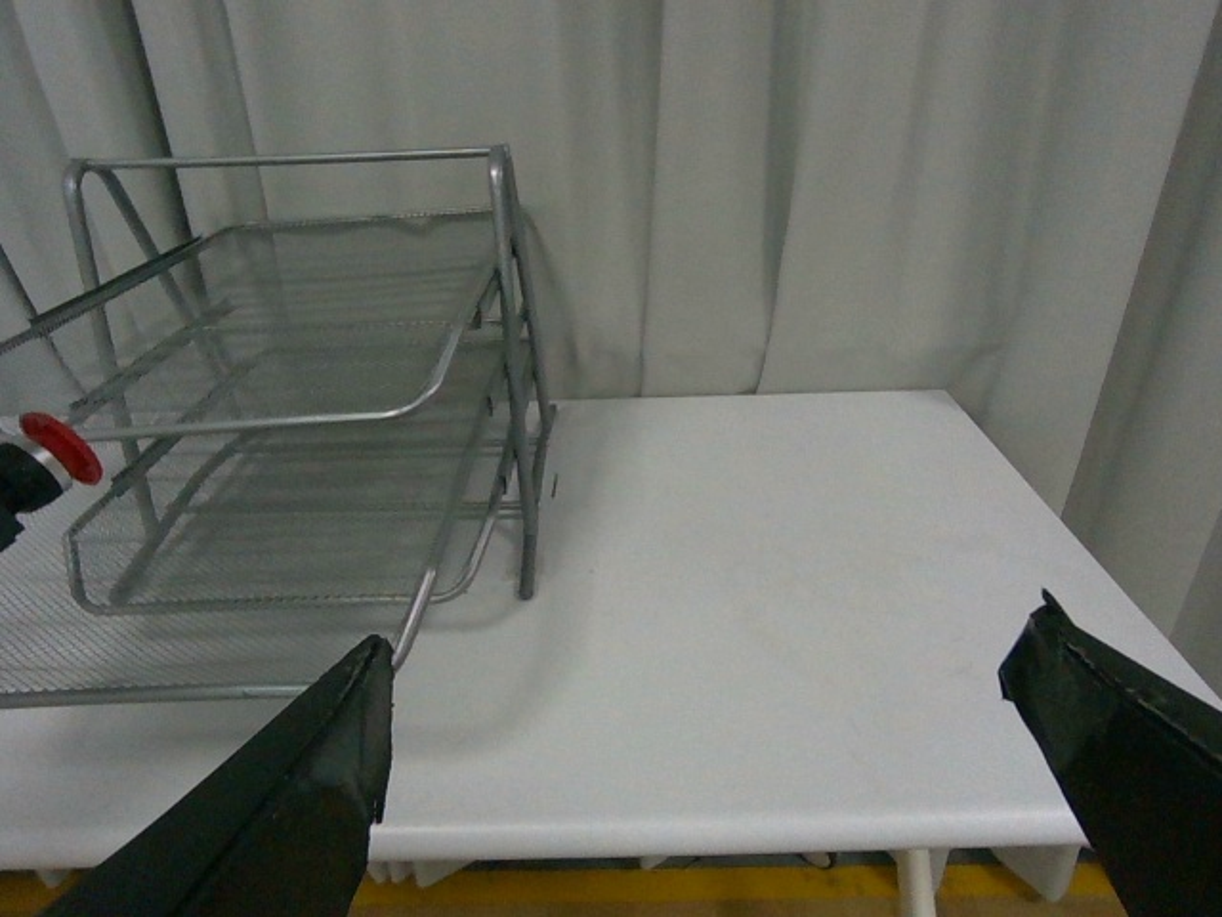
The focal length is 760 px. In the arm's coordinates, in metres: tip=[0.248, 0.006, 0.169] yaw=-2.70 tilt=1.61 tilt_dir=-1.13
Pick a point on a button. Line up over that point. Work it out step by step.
Button: at (63, 449)
Going straight down, the gripper lands: below the picture
Error right in the picture ≈ -0.253 m
Error up in the picture ≈ 0.217 m
Picture right, in the arm's axes = (cos(yaw), sin(yaw)) = (cos(-2.70), sin(-2.70)) = (-0.904, -0.427)
Picture up, in the arm's axes = (-sin(yaw), cos(yaw)) = (0.427, -0.904)
Move = error right × picture right + error up × picture up = -0.253 × (-0.904, -0.427) + 0.217 × (0.427, -0.904) = (0.321, -0.088) m
Goal = tip + move = (0.248, 0.006) + (0.321, -0.088) = (0.569, -0.082) m
Length of the move = √(0.321² + (-0.088)²) = 0.333 m
Lined up before moving (within 0.02 m)? 0.333 ≥ 0.02, so no
